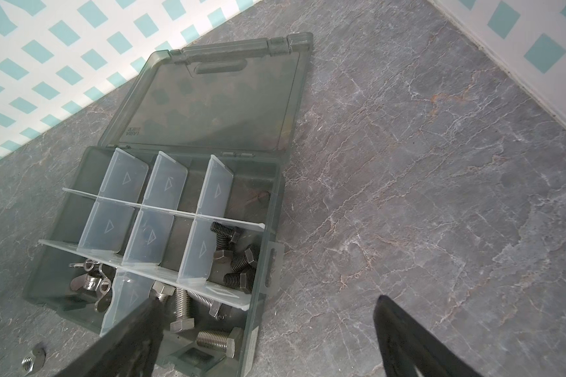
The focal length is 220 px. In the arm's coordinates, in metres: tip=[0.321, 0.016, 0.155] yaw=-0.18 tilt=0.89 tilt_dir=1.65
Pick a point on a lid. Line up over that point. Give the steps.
Lid: at (213, 98)
Where the gripper would land: (309, 294)
Offset right in the image ≈ -0.128 m
Offset up in the image ≈ 0.260 m
Image right, in the arm's axes = (cos(yaw), sin(yaw)) = (cos(-0.18), sin(-0.18)) = (0.984, -0.179)
Image up, in the arm's axes = (-sin(yaw), cos(yaw)) = (0.179, 0.984)
Move = offset right × image right + offset up × image up = -0.128 × (0.984, -0.179) + 0.260 × (0.179, 0.984) = (-0.079, 0.279) m
Goal = tip + move = (0.321, 0.016) + (-0.079, 0.279) = (0.242, 0.295) m
Length of the move = √((-0.079)² + 0.279²) = 0.290 m
Already lined up (within 0.02 m)? 0.290 ≥ 0.02, so no
